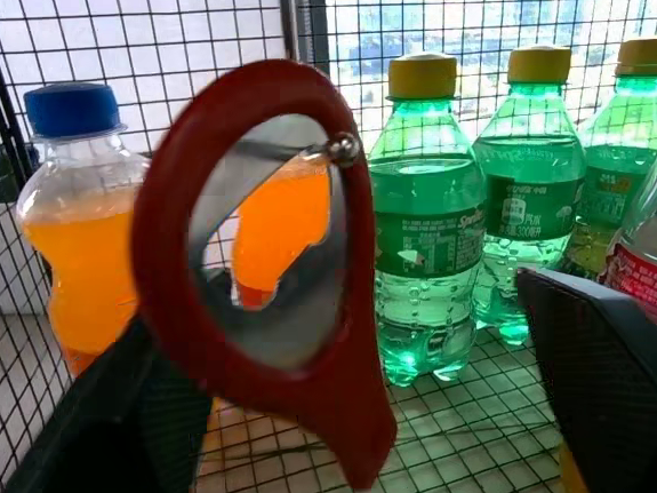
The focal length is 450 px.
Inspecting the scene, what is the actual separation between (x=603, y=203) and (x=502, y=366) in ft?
0.356

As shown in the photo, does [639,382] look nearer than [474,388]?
Yes

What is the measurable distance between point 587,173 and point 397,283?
0.132 m

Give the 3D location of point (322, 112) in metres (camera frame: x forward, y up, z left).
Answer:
(0.069, 0.020, 0.001)

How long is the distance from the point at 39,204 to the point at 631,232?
0.653 ft

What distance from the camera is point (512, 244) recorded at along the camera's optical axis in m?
0.238

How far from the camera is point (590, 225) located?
255 millimetres

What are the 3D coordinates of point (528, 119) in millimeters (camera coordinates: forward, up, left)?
(231, 66, -104)

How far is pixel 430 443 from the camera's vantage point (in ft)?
0.698

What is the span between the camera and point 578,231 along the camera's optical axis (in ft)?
0.857

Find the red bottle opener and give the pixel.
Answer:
(266, 262)

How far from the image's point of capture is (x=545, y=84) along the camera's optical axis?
0.738ft

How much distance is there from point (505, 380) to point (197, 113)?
239 mm

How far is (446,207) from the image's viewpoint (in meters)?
0.198

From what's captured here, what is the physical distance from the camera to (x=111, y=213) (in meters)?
0.160

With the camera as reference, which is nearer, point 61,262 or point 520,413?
point 61,262

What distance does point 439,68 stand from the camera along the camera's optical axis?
0.196 m

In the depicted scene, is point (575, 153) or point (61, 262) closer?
point (61, 262)
